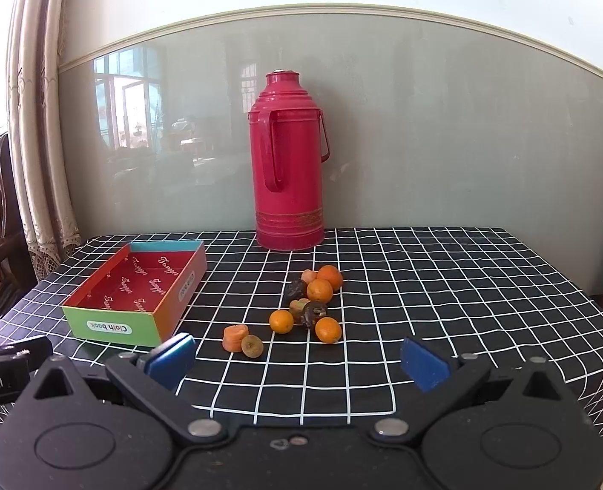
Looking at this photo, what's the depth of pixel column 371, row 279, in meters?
About 0.518m from the camera.
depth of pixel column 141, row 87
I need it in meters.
Close to 0.656m.
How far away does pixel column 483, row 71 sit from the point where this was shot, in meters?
0.597m from the camera.
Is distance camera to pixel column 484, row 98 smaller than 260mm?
no
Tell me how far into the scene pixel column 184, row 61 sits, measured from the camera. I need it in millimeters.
I'd say 634mm.
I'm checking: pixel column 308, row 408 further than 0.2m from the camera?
yes
